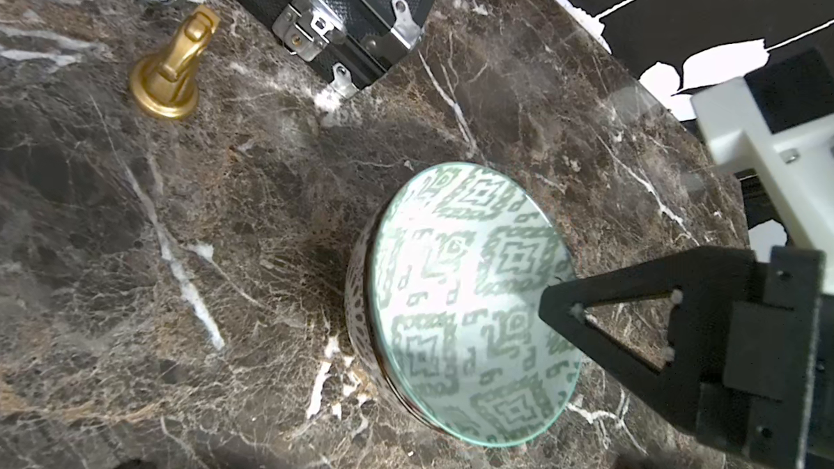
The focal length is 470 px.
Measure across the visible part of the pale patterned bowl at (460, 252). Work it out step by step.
Actual span ≈ 12.3 cm
Edge pixels: (377, 214), (569, 399)
Apparent span = √((569 - 377)² + (399 - 214)²) = 267 px
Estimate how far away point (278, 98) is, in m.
0.256
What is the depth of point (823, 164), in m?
0.172
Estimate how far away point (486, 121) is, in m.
0.368
